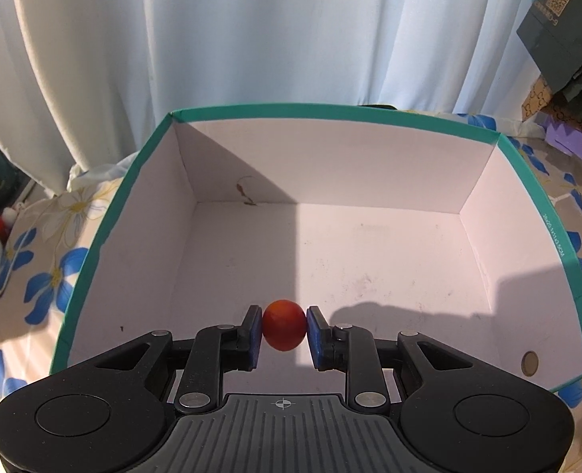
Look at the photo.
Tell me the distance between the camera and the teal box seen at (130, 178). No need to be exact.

It's about 165 millimeters away.

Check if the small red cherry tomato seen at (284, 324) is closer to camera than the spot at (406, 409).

No.

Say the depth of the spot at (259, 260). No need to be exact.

About 251 millimeters.

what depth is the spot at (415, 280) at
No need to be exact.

That's 239 millimeters.

